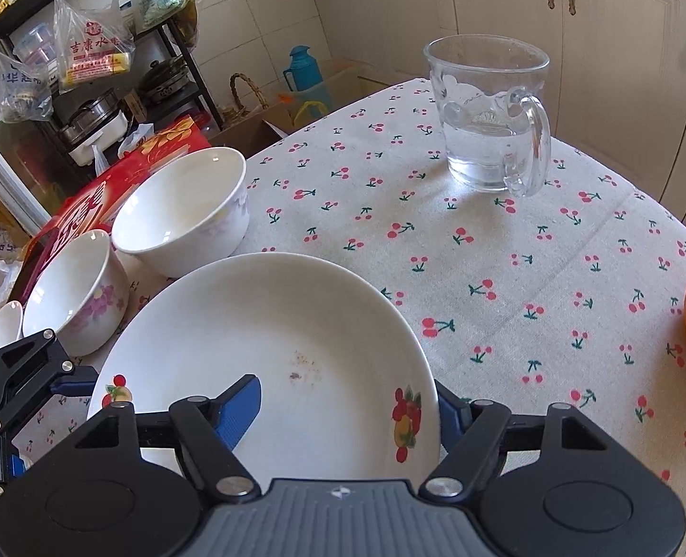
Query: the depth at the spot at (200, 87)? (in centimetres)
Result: Maybe 106.8 centimetres.
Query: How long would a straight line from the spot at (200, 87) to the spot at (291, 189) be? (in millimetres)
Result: 1107 millimetres or so.
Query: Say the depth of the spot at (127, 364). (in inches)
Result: Maybe 6.1 inches.
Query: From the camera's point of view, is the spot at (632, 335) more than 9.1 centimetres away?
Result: Yes.
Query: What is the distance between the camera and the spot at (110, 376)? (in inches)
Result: Somewhere near 5.8 inches.
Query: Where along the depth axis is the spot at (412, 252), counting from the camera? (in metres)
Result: Somewhere near 0.214 metres.
